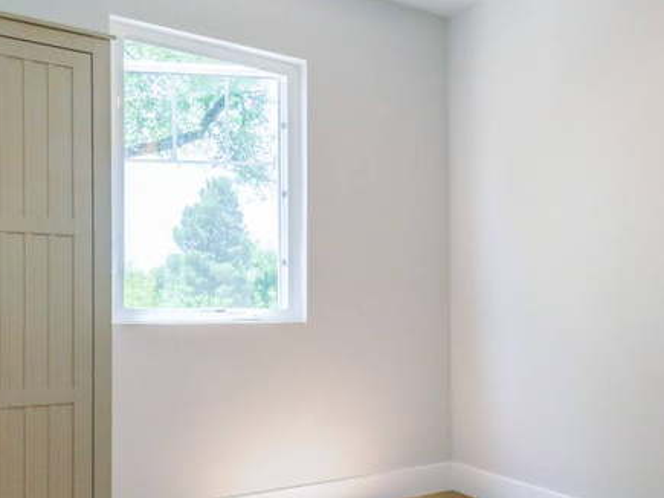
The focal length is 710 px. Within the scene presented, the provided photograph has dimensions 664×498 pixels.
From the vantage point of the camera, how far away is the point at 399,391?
386 cm

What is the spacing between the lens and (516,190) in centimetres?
355

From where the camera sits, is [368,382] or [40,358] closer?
[40,358]

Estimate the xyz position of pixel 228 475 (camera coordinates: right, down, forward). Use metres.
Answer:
(-0.46, 1.06, 3.42)

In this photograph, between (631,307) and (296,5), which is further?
(296,5)

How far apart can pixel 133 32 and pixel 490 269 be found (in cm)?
200

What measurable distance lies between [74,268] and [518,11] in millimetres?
2392

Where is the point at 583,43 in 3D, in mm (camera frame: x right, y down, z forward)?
(1153, -939, 3145)

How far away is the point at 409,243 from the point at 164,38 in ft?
5.03

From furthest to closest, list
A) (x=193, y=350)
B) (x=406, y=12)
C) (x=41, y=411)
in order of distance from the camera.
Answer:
(x=406, y=12)
(x=193, y=350)
(x=41, y=411)

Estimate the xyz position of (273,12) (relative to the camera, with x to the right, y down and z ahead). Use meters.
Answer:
(-0.24, -1.14, 3.70)

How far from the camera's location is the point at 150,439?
3.30 m

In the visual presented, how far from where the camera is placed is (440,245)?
405 centimetres

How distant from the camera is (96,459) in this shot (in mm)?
2688

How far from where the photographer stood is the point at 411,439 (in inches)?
152

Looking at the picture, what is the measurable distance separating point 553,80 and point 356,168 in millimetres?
1120

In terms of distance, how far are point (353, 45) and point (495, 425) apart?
2.14m

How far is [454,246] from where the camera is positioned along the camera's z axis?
404cm

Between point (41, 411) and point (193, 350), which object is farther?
point (193, 350)

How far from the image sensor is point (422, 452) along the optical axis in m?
3.90

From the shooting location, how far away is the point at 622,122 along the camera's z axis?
9.51 feet

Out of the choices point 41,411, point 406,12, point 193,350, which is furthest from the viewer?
point 406,12

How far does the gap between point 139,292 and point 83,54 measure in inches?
41.9
